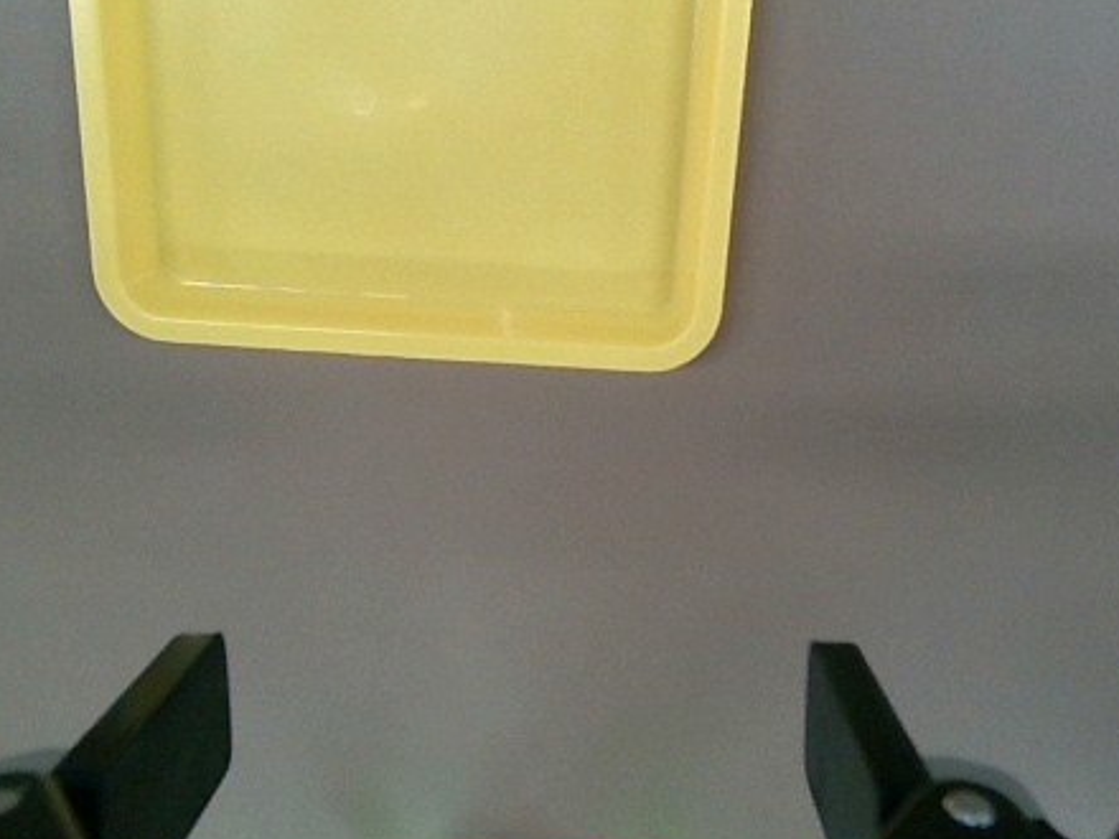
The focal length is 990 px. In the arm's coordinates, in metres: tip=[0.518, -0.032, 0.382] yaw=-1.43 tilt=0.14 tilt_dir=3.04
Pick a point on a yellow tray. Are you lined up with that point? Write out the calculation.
Yellow tray: pixel (415, 69)
Spot straight below the gripper: (590, 235)
Offset right in the picture ≈ -0.089 m
Offset up in the picture ≈ 0.089 m
Picture right, in the arm's axes = (cos(yaw), sin(yaw)) = (cos(-1.43), sin(-1.43)) = (0.140, -0.990)
Picture up, in the arm's axes = (-sin(yaw), cos(yaw)) = (0.990, 0.140)
Move = offset right × picture right + offset up × picture up = -0.089 × (0.140, -0.990) + 0.089 × (0.990, 0.140) = (0.076, 0.101) m
Target = tip + move = (0.518, -0.032) + (0.076, 0.101) = (0.594, 0.069) m
Length of the move = √(0.076² + 0.101²) = 0.126 m
Lined up (within 0.02 m)? 0.126 ≥ 0.02, so no
